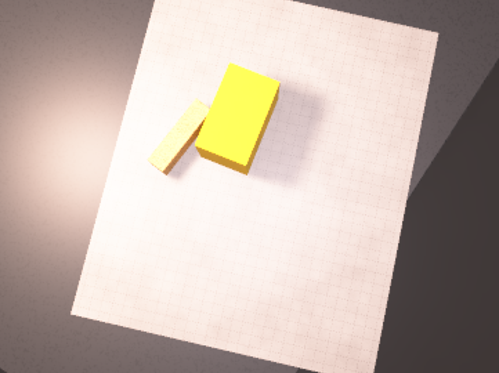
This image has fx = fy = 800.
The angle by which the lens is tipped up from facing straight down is 6 degrees.
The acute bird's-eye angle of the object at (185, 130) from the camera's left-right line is 53 degrees.
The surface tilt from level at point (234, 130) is 0 degrees.
